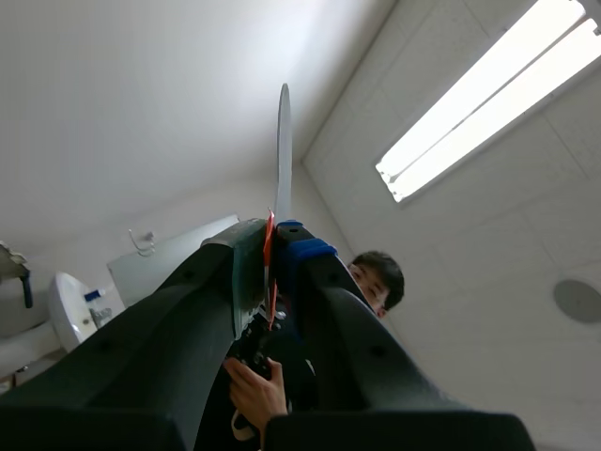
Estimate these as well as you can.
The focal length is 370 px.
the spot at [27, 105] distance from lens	116 cm
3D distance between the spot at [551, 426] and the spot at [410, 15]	196 cm
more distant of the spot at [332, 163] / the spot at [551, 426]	the spot at [332, 163]
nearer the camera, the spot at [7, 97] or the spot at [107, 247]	the spot at [7, 97]
